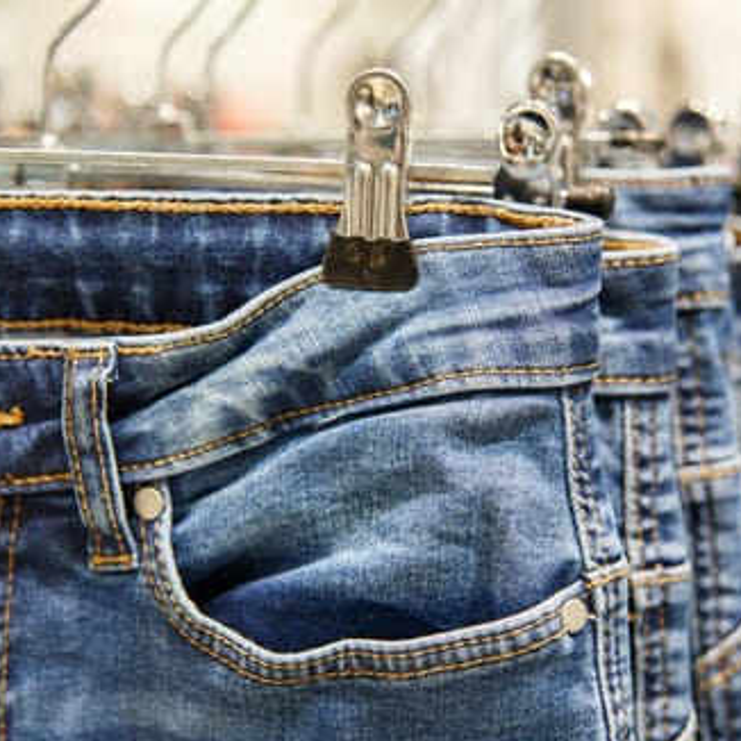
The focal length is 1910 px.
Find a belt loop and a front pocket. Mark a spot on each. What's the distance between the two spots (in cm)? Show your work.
Belt loop: at (96, 460), depth ~ 46.1 cm
Front pocket: at (378, 544), depth ~ 45.3 cm
Offset across the image ~ 7.1 cm
Depth offset = 46.1 - 45.3 = 0.8 cm
Straight-line distance = sqrt(offset across the image**2 + depth offset**2) = sqrt(7.1**2 + 0.8**2) = 7.1 cm
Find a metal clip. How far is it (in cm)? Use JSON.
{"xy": [373, 189], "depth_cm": 45.0}
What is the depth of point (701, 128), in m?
0.64
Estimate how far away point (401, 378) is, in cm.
44.9
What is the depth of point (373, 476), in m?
0.45
